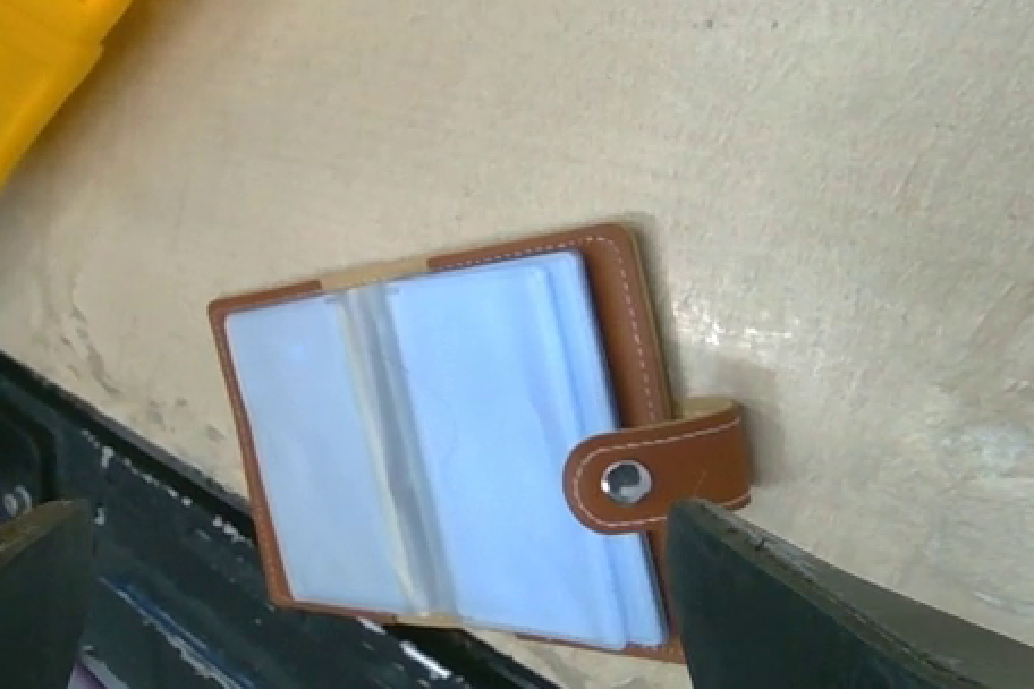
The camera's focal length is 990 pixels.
Does the width of the card holder exceed 2.1 inches? True or false? true
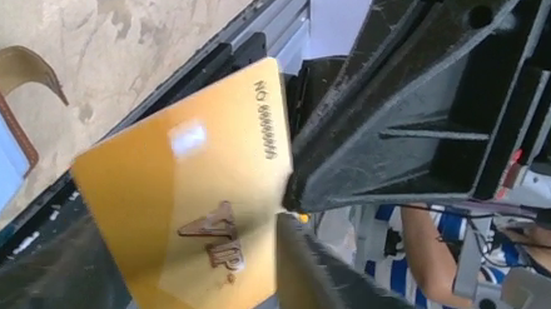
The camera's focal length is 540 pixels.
Does the width of the gold VIP card exceed 3 inches? True or false? false
